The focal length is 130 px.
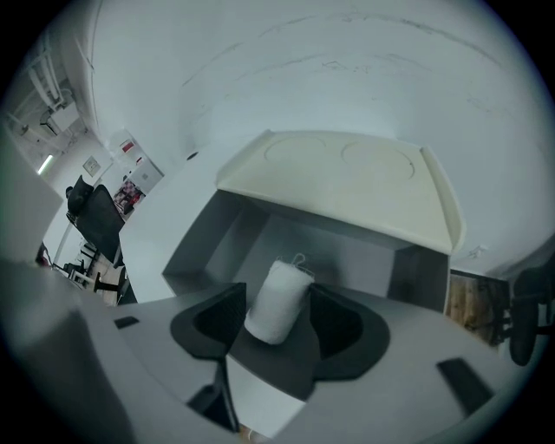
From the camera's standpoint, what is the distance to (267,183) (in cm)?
11.9

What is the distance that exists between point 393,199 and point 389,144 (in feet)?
0.297

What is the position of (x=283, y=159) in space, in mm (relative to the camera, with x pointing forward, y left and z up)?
(136, -5, 68)

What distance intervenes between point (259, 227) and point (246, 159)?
91 mm

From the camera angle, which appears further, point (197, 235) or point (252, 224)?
point (252, 224)

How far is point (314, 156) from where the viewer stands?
124 millimetres

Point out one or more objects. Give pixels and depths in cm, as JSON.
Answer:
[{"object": "box", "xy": [218, 235], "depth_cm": 16.7}]

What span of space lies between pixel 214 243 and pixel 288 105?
0.391 meters

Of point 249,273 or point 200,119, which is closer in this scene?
point 249,273

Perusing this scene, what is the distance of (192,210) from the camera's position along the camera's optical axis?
241 mm

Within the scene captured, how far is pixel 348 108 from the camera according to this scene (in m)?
0.241

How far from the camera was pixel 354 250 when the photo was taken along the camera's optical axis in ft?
0.397

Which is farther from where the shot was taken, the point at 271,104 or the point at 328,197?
the point at 271,104

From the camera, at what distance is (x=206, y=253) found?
15.7 cm

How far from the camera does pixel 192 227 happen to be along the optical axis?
13.1 cm

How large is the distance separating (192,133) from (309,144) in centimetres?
68.6

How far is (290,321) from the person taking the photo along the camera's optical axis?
0.086 metres

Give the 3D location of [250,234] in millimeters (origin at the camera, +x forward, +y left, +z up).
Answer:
(168, 37, -18)
